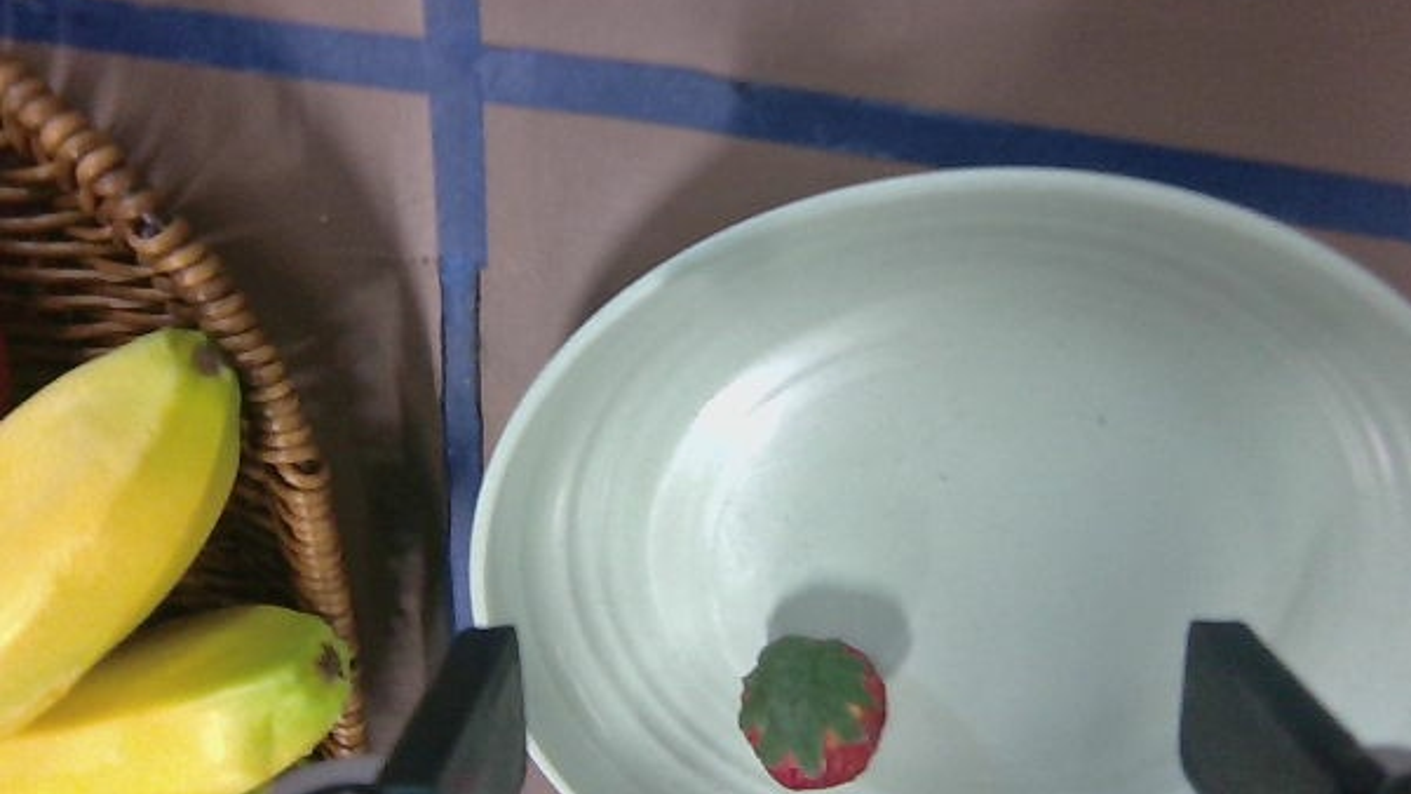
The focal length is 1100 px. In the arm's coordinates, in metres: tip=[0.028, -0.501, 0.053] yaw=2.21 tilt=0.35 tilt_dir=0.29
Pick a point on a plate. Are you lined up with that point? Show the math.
Plate: pixel (998, 424)
Spot straight below the gripper: (872, 427)
Gap right in the image: about 0.023 m
Gap up in the image: about 0.001 m
Image right, in the arm's axes = (cos(yaw), sin(yaw)) = (cos(2.21), sin(2.21)) = (-0.597, 0.803)
Image up, in the arm's axes = (-sin(yaw), cos(yaw)) = (-0.803, -0.597)
Move = gap right * image right + gap up * image up = 0.023 * (-0.597, 0.803) + 0.001 * (-0.803, -0.597) = (-0.015, 0.018) m
Target = tip + move = (0.028, -0.501) + (-0.015, 0.018) = (0.013, -0.483) m
Length of the move = sqrt((-0.015)^2 + 0.018^2) = 0.023 m
Lined up (within 0.02 m)? 0.023 >= 0.02, so no
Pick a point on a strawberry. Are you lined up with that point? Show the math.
Strawberry: pixel (811, 694)
Spot straight below the gripper: (872, 427)
Gap right in the image: about -0.010 m
Gap up in the image: about -0.054 m
Image right, in the arm's axes = (cos(yaw), sin(yaw)) = (cos(2.21), sin(2.21)) = (-0.597, 0.803)
Image up, in the arm's axes = (-sin(yaw), cos(yaw)) = (-0.803, -0.597)
Move = gap right * image right + gap up * image up = -0.010 * (-0.597, 0.803) + (-0.054) * (-0.803, -0.597) = (0.049, 0.024) m
Target = tip + move = (0.028, -0.501) + (0.049, 0.024) = (0.077, -0.477) m
Length of the move = sqrt(0.049^2 + 0.024^2) = 0.055 m
Lined up (within 0.02 m)? 0.055 >= 0.02, so no
